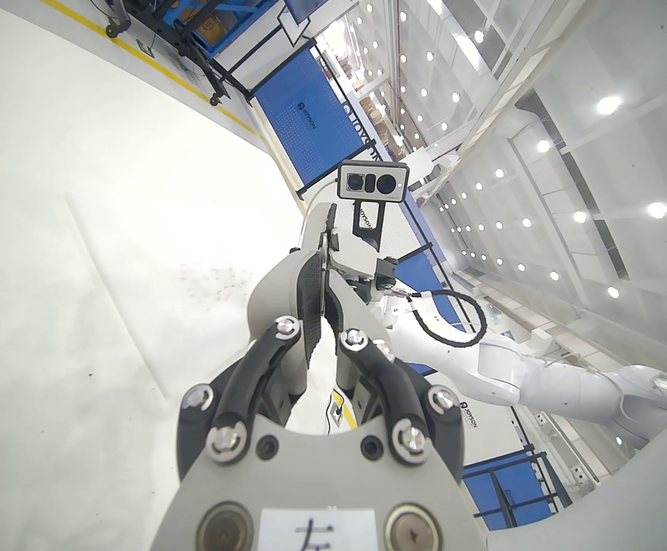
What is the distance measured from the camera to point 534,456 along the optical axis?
5.134 ft

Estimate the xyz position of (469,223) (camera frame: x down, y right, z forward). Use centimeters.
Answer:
(-148.9, 409.3, 694.1)

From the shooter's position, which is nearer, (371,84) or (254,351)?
(254,351)

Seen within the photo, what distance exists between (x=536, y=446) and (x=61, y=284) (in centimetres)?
493.4

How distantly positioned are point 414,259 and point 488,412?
7.642 ft

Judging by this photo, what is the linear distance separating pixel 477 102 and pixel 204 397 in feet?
20.557

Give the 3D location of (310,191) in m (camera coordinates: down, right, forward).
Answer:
(-1.123, -0.185, 3.329)

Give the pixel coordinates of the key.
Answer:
[323,249]

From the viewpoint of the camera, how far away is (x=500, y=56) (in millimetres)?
3651

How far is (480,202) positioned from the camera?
648.1cm

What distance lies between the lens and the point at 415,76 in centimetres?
561.1

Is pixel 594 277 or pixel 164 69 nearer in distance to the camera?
pixel 164 69

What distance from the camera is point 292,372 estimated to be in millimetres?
94

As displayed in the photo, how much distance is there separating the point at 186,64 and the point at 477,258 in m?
7.707

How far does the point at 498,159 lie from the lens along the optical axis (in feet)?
17.118

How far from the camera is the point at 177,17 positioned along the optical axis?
189.4 centimetres

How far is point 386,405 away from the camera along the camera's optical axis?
0.070 meters

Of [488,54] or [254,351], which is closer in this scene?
[254,351]
